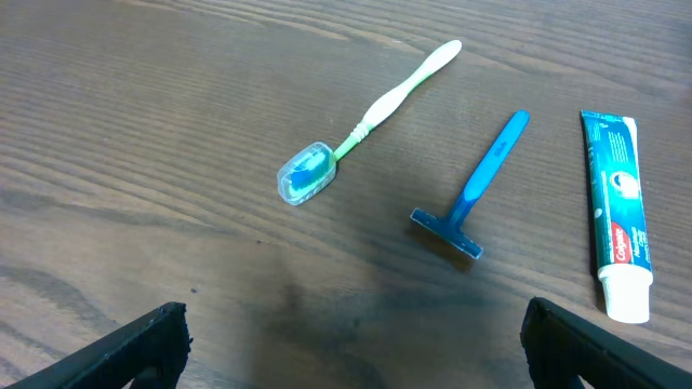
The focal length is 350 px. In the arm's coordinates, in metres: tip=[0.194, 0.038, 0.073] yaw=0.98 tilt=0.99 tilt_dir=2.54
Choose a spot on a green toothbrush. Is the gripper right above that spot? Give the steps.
Green toothbrush: pixel (306, 173)
Spot straight below the gripper: (342, 356)
Offset right in the picture ≈ -0.022 m
Offset up in the picture ≈ 0.091 m
Picture right, in the arm's axes = (cos(yaw), sin(yaw)) = (cos(0.98), sin(0.98)) = (0.557, 0.830)
Picture up, in the arm's axes = (-sin(yaw), cos(yaw)) = (-0.830, 0.557)
Move = offset right · picture right + offset up · picture up = -0.022 · (0.557, 0.830) + 0.091 · (-0.830, 0.557) = (-0.088, 0.032) m
Goal = tip + move = (0.194, 0.038) + (-0.088, 0.032) = (0.106, 0.070) m
Length of the move = √((-0.088)² + 0.032²) = 0.094 m
Lined up (within 0.02 m)? 0.094 ≥ 0.02, so no
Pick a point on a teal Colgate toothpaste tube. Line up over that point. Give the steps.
Teal Colgate toothpaste tube: pixel (625, 276)
Spot straight below the gripper: (342, 356)
Offset right in the picture ≈ 0.138 m
Offset up in the picture ≈ 0.033 m
Picture right, in the arm's axes = (cos(yaw), sin(yaw)) = (cos(0.98), sin(0.98)) = (0.557, 0.830)
Picture up, in the arm's axes = (-sin(yaw), cos(yaw)) = (-0.830, 0.557)
Move = offset right · picture right + offset up · picture up = 0.138 · (0.557, 0.830) + 0.033 · (-0.830, 0.557) = (0.049, 0.133) m
Goal = tip + move = (0.194, 0.038) + (0.049, 0.133) = (0.243, 0.171) m
Length of the move = √(0.049² + 0.133²) = 0.142 m
Lined up to begin with (within 0.02 m)? 0.142 ≥ 0.02, so no
